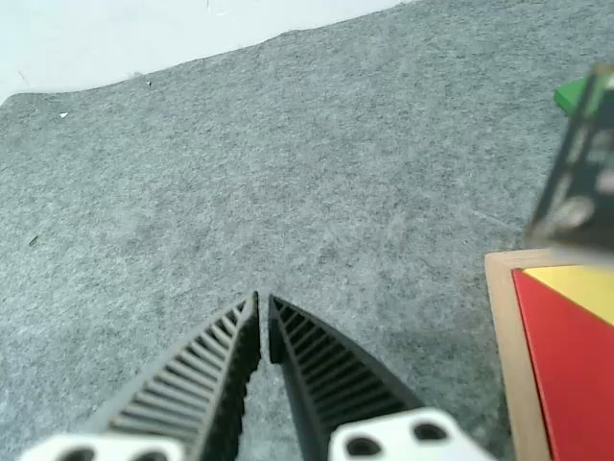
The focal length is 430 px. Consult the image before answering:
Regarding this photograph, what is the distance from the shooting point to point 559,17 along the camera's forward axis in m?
0.268

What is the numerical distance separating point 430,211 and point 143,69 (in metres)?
0.340

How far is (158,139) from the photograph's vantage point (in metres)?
0.339

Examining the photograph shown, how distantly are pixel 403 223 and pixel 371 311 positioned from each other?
50mm

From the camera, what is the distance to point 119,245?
0.926 feet

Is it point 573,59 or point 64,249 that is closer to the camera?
point 573,59

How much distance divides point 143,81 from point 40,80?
0.456ft

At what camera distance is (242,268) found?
23.7cm

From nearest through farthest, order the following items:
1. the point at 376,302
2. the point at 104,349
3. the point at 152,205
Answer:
the point at 376,302, the point at 104,349, the point at 152,205

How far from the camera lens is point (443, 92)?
26.4 centimetres

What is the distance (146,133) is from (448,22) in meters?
0.242

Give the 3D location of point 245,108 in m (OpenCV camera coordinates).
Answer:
(-0.046, -0.096, 0.326)

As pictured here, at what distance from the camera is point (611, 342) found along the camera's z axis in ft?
0.511

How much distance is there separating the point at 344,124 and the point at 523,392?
0.184 meters

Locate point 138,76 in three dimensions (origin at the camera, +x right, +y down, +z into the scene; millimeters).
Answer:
(-159, -151, 413)

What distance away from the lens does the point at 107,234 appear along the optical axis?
0.959 feet

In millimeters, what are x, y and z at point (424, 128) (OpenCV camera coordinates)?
(69, -62, 252)

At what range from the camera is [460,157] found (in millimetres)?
231

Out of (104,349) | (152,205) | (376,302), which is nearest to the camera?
(376,302)

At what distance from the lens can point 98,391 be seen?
0.734 feet

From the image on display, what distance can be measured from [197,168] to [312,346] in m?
0.225

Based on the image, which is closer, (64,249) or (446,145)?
(446,145)

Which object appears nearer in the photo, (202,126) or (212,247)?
(212,247)
